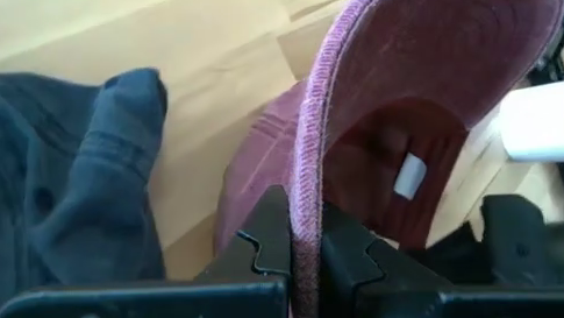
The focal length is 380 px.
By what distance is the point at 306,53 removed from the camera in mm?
303

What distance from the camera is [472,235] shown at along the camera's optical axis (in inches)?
10.29

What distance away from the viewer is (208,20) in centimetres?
25.5

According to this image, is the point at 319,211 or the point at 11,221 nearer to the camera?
the point at 319,211

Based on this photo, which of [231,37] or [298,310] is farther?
[231,37]

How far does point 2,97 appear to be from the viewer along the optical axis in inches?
6.39

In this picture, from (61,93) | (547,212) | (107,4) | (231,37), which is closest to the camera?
(61,93)

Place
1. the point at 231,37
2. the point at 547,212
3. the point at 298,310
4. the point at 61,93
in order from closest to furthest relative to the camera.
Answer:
the point at 298,310 → the point at 61,93 → the point at 231,37 → the point at 547,212

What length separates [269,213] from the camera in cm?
8.7

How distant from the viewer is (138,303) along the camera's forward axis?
0.035 meters

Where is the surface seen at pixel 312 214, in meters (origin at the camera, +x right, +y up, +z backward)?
(0.006, -0.012, -0.082)

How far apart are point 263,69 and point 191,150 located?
0.084 meters

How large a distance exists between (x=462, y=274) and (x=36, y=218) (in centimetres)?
25.6

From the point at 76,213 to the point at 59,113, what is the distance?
5.5 centimetres

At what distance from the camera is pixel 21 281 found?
0.147 m

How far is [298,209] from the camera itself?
82mm

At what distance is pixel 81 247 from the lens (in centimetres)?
15.6

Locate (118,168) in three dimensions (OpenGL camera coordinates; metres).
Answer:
(-0.074, -0.004, -0.166)

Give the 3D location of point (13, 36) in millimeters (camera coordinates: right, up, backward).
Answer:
(-142, 64, -190)

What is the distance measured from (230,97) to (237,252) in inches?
8.04

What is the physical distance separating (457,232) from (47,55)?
28.6 centimetres

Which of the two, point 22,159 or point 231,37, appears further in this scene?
point 231,37

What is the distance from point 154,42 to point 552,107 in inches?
17.23
